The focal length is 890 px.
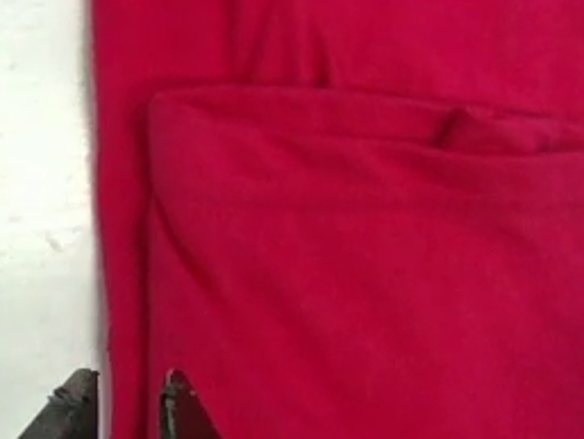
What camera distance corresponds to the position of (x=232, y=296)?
267 millimetres

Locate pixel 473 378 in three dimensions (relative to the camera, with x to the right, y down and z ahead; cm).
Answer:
(6.0, 5.4, 30.4)

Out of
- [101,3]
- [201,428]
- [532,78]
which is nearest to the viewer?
[201,428]

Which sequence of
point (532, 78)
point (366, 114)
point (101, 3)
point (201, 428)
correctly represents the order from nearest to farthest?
point (201, 428), point (101, 3), point (366, 114), point (532, 78)

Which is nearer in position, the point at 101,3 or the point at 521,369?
the point at 101,3

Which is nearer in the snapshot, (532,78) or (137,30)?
(137,30)

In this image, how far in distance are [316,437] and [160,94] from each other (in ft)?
0.38

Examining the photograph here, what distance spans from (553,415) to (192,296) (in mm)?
142

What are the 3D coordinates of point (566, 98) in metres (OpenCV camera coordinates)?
(0.094, -0.041, 0.327)

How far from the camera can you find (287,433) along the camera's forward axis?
0.27 m

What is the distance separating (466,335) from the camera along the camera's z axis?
0.995 ft

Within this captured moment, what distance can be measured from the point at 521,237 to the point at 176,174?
0.407 feet

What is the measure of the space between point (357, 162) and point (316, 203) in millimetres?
19

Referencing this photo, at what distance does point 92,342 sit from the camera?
258 mm

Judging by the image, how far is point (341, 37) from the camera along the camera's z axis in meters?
0.29

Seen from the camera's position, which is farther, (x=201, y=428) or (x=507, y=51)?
(x=507, y=51)

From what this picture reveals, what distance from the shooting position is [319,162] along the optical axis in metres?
0.28

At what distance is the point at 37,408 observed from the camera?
0.819ft

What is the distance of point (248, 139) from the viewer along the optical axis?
0.27 metres

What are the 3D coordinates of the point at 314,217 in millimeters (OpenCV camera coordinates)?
(6, 0, 281)

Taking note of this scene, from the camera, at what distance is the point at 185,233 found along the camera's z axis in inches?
10.27

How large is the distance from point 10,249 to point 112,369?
46 millimetres

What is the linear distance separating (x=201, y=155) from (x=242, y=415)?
0.08m
